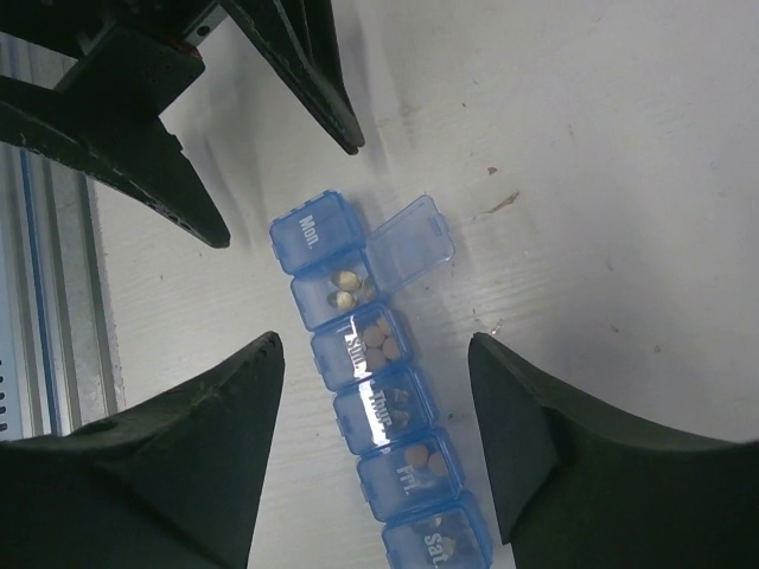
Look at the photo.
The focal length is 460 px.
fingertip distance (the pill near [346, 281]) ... 0.062 m.
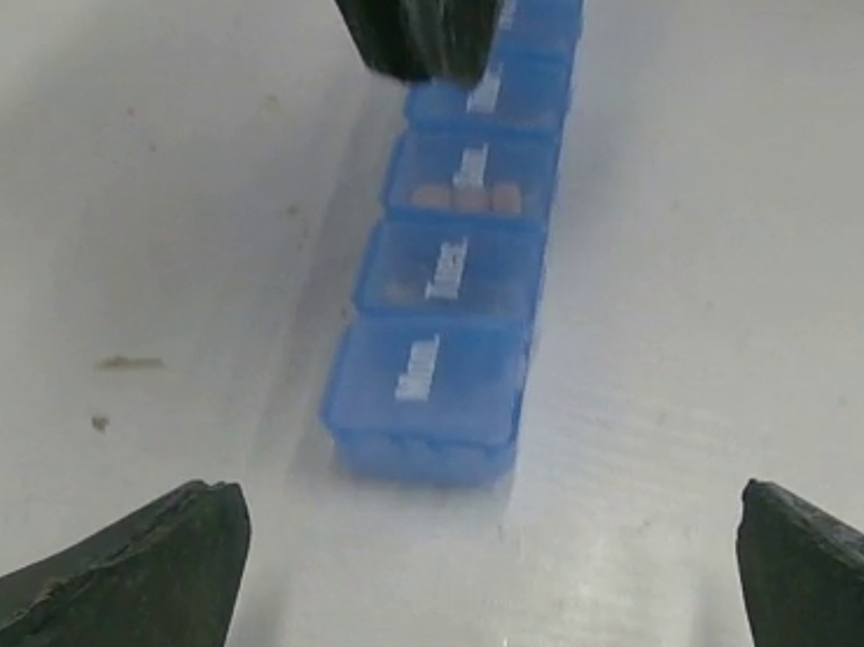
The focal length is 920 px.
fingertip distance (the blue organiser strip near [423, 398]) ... 0.038 m.
